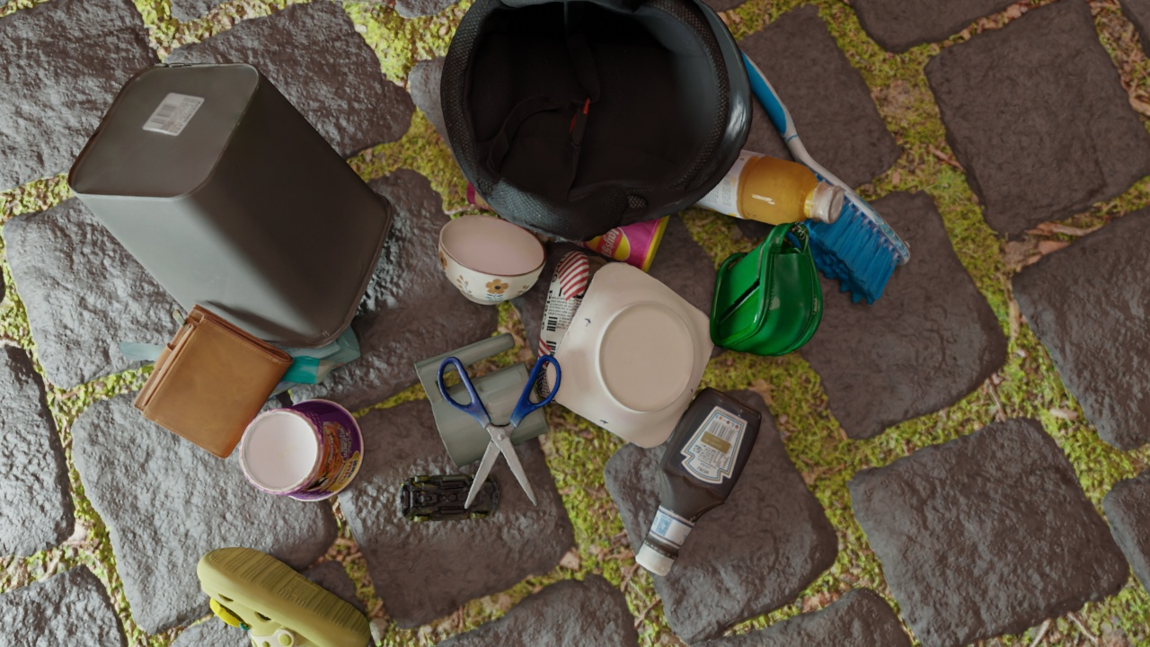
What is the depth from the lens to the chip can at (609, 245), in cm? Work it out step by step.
Opposite edges: (467, 201), (662, 236)
Actual span parallel to the image plane ≈ 21.2 cm
Span in the image = √((662 - 467)² + (236 - 201)²) = 198 px
Focal length ≈ 820 px
Distance from the camera = focal length × actual span / span in the image = 820 × 21.2 / 198 = 87.8 cm
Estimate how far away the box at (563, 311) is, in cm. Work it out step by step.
Opposite edges: (600, 256), (538, 394)
Actual span parallel to the image plane ≈ 15.8 cm
Span in the image = √((600 - 538)² + (394 - 256)²) = 151 px
Distance from the camera = focal length × actual span / span in the image = 820 × 15.8 / 151 = 85.8 cm
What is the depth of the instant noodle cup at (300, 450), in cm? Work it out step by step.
Opposite edges: (238, 450), (363, 450)
Actual span parallel to the image plane ≈ 12.9 cm
Span in the image = 363 - 238 = 125 px
Distance from the camera = focal length × actual span / span in the image = 820 × 12.9 / 125 = 84.6 cm
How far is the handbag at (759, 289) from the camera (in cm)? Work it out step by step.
Opposite edges: (778, 225), (777, 356)
Actual span parallel to the image plane ≈ 13.3 cm
Span in the image = √((778 - 777)² + (356 - 225)²) = 131 px
Distance from the camera = focal length × actual span / span in the image = 820 × 13.3 / 131 = 83.3 cm
